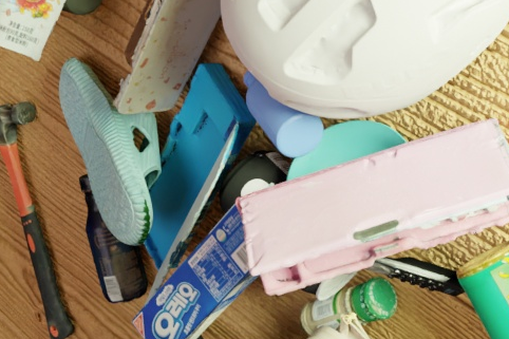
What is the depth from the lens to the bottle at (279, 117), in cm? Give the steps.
Edges: (244, 82), (323, 133)
Physical size across the view ≈ 9.1 cm
Size in the image = √((323 - 244)² + (133 - 82)²) = 94 px
Focal length ≈ 970 px
Distance from the camera = focal length · physical size / size in the image = 970 · 9.1 / 94 = 93.9 cm
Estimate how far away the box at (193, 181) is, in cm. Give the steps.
Edges: (240, 96), (147, 298)
Physical size across the view ≈ 23.6 cm
Size in the image = √((240 - 147)² + (298 - 96)²) = 222 px
Distance from the camera = focal length · physical size / size in the image = 970 · 23.6 / 222 = 103.1 cm
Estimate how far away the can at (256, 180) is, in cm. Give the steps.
Edges: (234, 164), (349, 279)
Physical size across the view ≈ 16.0 cm
Size in the image = √((349 - 234)² + (279 - 164)²) = 163 px
Distance from the camera = focal length · physical size / size in the image = 970 · 16.0 / 163 = 95.2 cm
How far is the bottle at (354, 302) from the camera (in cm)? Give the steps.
Edges: (301, 325), (396, 294)
Physical size across the view ≈ 9.9 cm
Size in the image = √((396 - 301)² + (325 - 294)²) = 100 px
Distance from the camera = focal length · physical size / size in the image = 970 · 9.9 / 100 = 96.0 cm
